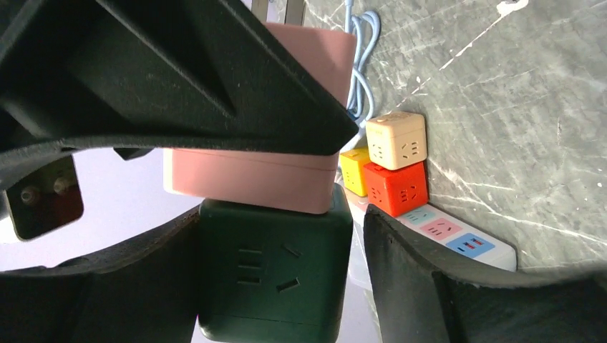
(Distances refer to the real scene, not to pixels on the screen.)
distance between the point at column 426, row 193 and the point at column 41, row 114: 0.399 meters
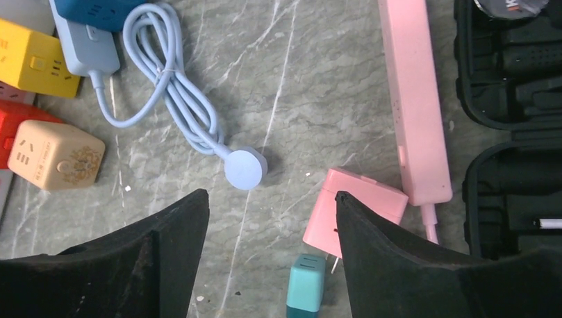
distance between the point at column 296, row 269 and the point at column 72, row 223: 0.280 meters
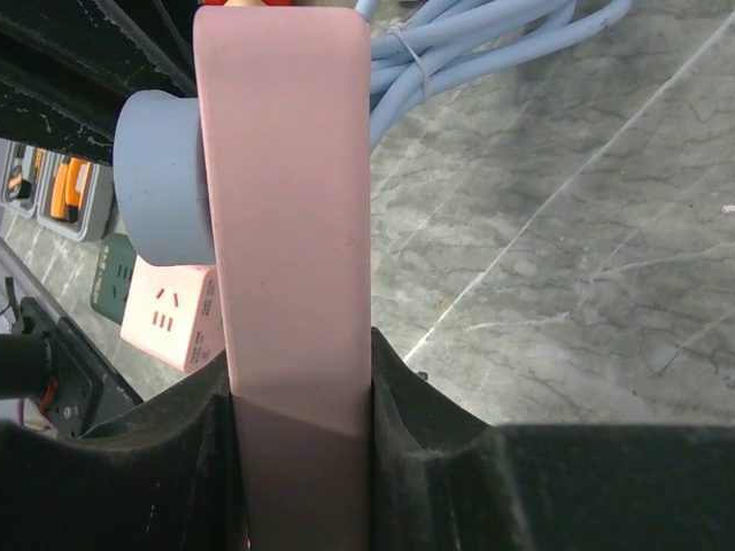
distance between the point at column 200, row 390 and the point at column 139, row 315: 0.215 meters
